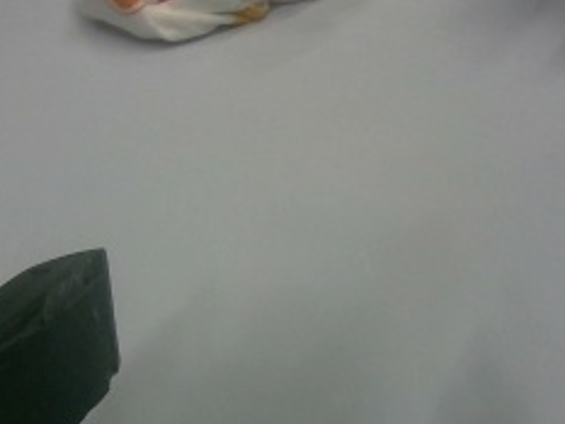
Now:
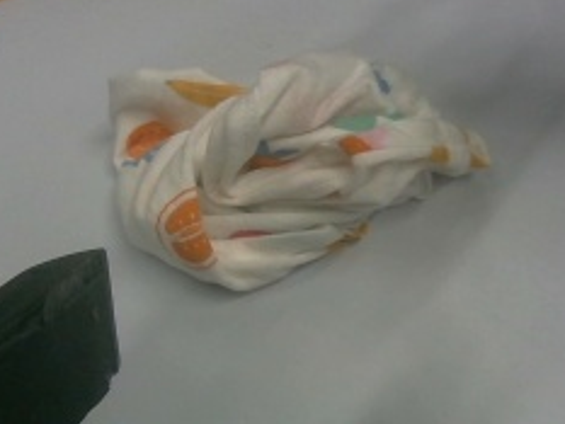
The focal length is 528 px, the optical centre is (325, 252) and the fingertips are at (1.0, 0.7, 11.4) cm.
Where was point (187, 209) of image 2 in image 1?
out of view
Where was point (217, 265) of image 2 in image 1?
[145, 11]
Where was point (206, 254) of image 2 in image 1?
out of view
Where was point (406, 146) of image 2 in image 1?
out of view
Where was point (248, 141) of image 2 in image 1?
out of view
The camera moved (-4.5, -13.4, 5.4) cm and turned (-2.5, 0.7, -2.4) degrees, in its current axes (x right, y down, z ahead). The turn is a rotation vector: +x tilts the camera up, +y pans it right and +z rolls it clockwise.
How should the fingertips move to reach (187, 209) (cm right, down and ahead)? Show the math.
Match in image 1: out of view, so can't triangulate
Depth ≈ 18.2 cm
Right of the camera = (x - centre x) · depth / focal length = (187 - 325) · 18.2 / 528 = -4.8 cm
Down from the camera = (y - centre y) · depth / focal length = (209 - 252) · 18.2 / 528 = -1.5 cm
Offset = (right, down, depth) - fingertips = (-4.8, -1.5, 18.2) - (1.0, 0.7, 11.4) = (-5.8, -2.2, 6.8) cm
Between the fingers? no
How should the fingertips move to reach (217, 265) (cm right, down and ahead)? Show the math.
Match in image 1: (145, 11)
Lens distortion: small
Corrected for the turn = (145, 11) rotated by (2.5, -0.7, 2.4) degrees = (145, -26)
Parallax in y = -26 - 265 = -291 px
Pixels from centre = -26 - 252 = -278 px
Depth = (focal length · move down - pixels from centre · move ahead) / parallax = (528 · (-13.4) - (-278) · 5.4) / (-291) = (-7075.2 - (-1501.2)) / (-291) = -5574 / (-291) = 19.2 cm
Right of the camera = (x - centre x) · depth / focal length = (217 - 325) · 19.2 / 528 = -3.9 cm
Down from the camera = (y - centre y) · depth / focal length = (265 - 252) · 19.2 / 528 = 0.5 cm
Offset = (right, down, depth) - fingertips = (-3.9, 0.5, 19.2) - (1.0, 0.7, 11.4) = (-4.9, -0.2, 7.8) cm
Between the fingers? no
